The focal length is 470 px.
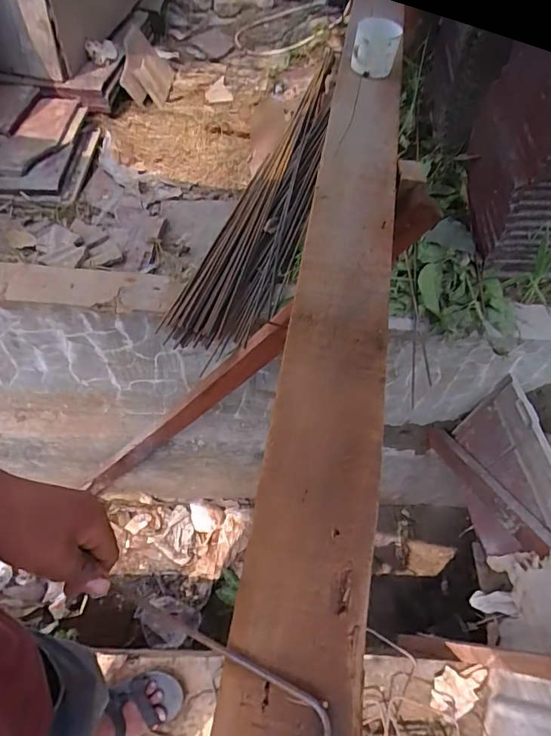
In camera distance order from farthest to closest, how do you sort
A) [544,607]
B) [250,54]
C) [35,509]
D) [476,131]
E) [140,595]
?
[250,54], [140,595], [476,131], [544,607], [35,509]

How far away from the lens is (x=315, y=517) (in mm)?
429

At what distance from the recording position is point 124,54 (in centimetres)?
163.9

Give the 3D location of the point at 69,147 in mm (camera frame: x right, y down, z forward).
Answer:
(-589, -628, 1331)

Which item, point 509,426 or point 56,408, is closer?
point 509,426

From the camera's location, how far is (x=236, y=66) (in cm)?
186.0

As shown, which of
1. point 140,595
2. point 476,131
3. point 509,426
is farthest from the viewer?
point 140,595

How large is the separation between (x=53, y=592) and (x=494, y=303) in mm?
1685

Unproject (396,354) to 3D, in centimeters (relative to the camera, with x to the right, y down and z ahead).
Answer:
(30.6, -3.5, 117.9)

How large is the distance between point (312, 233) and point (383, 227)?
106mm

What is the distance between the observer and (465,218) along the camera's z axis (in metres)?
1.20

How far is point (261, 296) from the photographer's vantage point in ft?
3.73

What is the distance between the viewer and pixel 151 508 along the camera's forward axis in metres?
1.78

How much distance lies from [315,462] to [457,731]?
3.116 ft

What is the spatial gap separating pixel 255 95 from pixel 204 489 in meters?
1.50

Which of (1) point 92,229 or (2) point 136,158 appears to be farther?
(2) point 136,158

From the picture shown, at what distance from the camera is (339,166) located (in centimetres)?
68.7

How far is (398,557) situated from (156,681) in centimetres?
99.3

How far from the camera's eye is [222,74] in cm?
182.6

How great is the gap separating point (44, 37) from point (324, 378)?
161.6 cm

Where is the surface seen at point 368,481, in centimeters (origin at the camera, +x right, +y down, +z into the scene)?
(8.9, 10.9, 44.6)

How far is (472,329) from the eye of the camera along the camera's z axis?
1097mm

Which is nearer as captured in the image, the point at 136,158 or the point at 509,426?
the point at 509,426
